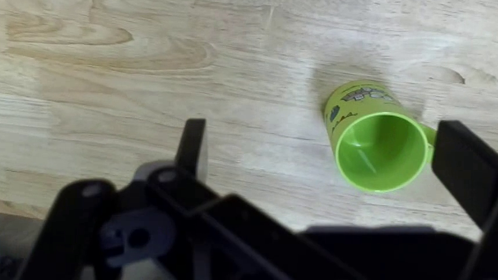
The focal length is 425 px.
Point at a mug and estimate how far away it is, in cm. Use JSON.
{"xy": [362, 116], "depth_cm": 38.9}
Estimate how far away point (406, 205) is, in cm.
52.5
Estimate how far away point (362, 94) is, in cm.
43.2
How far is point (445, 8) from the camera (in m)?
0.446
